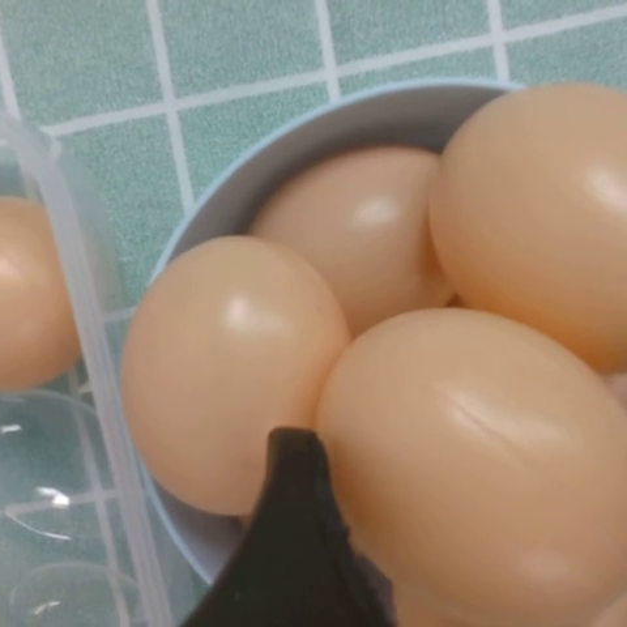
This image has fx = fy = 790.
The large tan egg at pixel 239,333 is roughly 3.7cm across.
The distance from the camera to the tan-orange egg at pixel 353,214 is 16.3cm.
